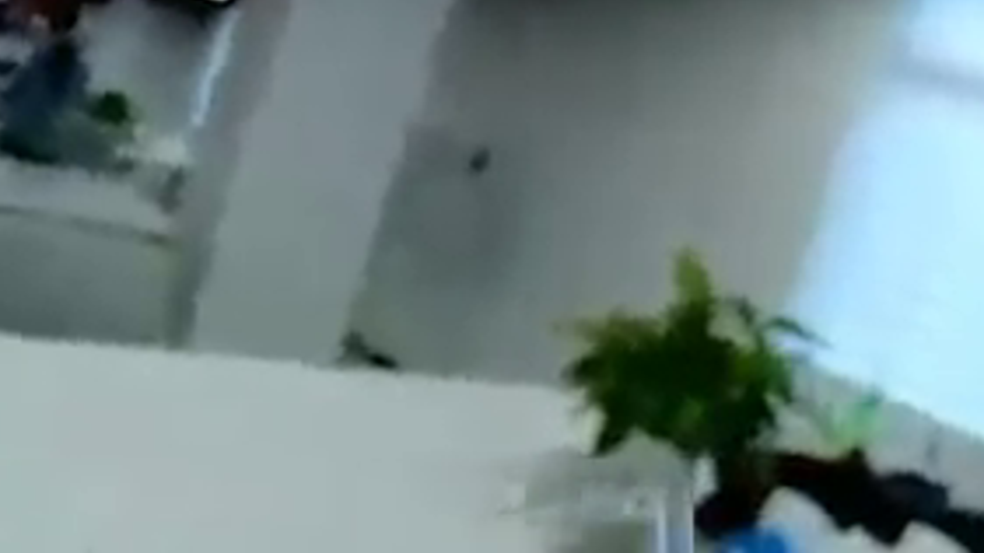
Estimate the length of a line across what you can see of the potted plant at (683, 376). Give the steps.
True span ~ 32.5 cm
Endpoints: (603, 315), (773, 445)
Span in the image = sqrt((773 - 603)**2 + (445 - 315)**2) = 214 px
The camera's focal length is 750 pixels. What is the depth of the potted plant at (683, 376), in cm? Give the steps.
Distance = focal length * true span / span in the image = 750 * 32.5 / 214 = 113.9 cm
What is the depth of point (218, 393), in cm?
100.4
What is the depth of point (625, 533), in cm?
9.8
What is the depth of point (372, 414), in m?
1.167
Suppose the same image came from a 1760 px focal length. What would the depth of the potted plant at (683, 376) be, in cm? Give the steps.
Distance = focal length * true span / span in the image = 1760 * 32.5 / 214 = 267.3 cm
